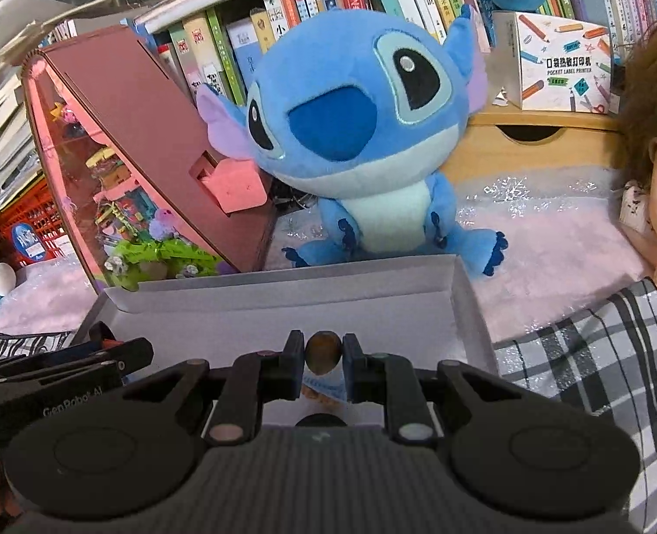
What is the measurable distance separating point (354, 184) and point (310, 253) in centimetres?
6.8

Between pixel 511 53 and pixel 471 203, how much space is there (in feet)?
0.50

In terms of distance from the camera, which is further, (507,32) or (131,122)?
(507,32)

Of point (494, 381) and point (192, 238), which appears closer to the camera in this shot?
point (494, 381)

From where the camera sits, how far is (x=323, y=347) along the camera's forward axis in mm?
130

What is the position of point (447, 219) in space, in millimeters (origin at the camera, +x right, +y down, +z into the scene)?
(79, -31, 203)

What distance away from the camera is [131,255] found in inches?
9.75

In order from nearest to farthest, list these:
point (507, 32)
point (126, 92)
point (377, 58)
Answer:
point (377, 58), point (126, 92), point (507, 32)

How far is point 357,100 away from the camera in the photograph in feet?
0.47

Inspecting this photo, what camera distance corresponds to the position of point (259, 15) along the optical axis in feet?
0.76

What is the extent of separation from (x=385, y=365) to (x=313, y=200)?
243 mm

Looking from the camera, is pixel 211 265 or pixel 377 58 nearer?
pixel 377 58

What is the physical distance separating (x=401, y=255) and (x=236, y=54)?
9.95 inches

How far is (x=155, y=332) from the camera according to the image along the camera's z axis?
0.23 m

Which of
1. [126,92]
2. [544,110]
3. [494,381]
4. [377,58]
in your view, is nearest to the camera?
[494,381]

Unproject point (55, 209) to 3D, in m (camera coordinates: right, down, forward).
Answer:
(-0.356, -0.074, 0.308)

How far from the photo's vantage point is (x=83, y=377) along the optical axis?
0.10 m

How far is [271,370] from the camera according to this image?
0.09 m

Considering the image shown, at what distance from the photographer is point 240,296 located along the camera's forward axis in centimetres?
22.4

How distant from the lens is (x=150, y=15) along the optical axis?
0.21 m

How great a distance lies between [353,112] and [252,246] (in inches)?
5.80

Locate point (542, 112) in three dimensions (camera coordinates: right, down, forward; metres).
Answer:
(0.201, -0.143, 0.231)

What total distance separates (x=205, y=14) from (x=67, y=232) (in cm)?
23.8
